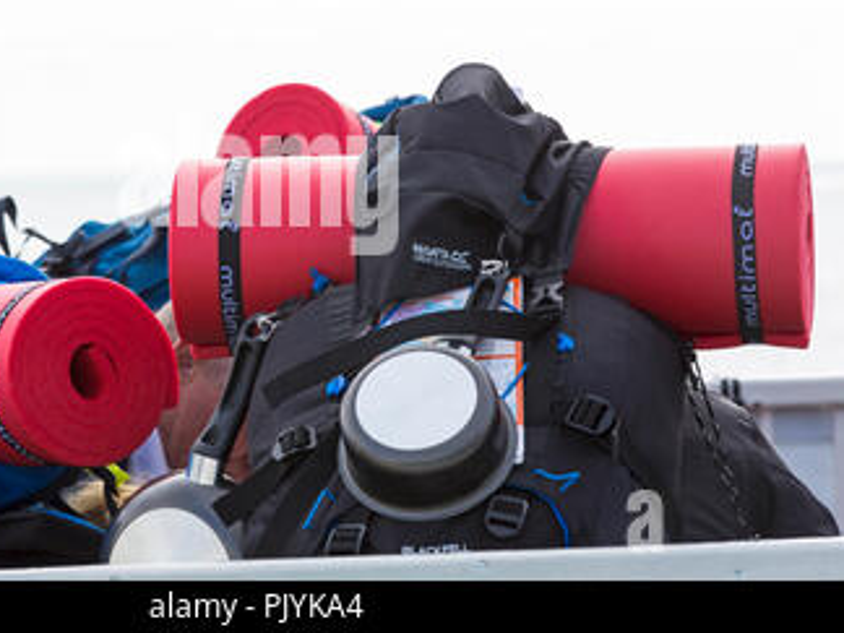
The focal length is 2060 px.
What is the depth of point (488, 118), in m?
1.655
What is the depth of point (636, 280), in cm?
162.3
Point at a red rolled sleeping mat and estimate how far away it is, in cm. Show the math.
Position in the image: (623, 240)
Edge pixels: (170, 235), (811, 240)
Apparent size = √((811 - 170)² + (240 - 235)²) = 641 px
Actual size ≈ 50.5 cm
Distance from the camera = focal length · actual size / apparent size = 2060 · 50.5 / 641 = 162.3 cm
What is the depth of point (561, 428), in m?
1.506
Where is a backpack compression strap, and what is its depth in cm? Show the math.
Position in the image: (399, 337)
Edge pixels: (264, 386), (556, 319)
Apparent size = √((556 - 264)² + (386 - 319)²) = 300 px
Actual size ≈ 23.0 cm
Distance from the camera = focal length · actual size / apparent size = 2060 · 23.0 / 300 = 157.9 cm
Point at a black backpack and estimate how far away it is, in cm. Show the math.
Position in the image: (574, 360)
Edge pixels: (360, 267), (834, 532)
Apparent size = √((834 - 360)² + (532 - 267)²) = 543 px
Actual size ≈ 42.0 cm
Distance from the camera = focal length · actual size / apparent size = 2060 · 42.0 / 543 = 159.3 cm
